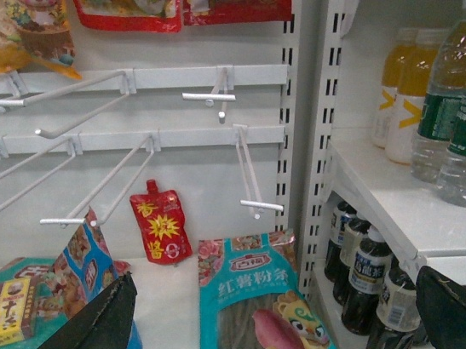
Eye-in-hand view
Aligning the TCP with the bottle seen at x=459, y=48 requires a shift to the right.
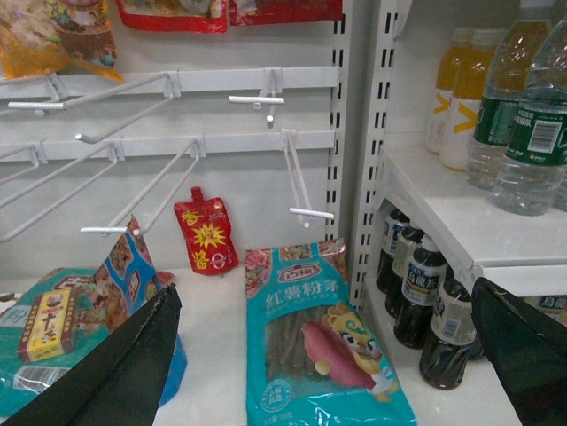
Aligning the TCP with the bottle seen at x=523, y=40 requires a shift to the right.
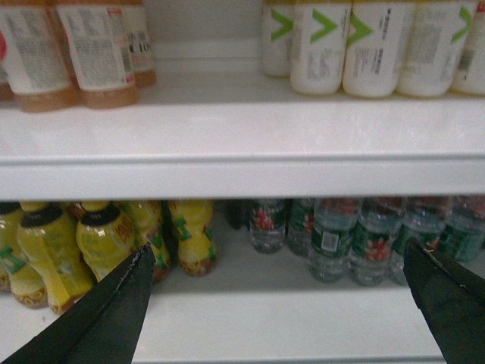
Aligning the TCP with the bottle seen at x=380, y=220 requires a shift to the right.
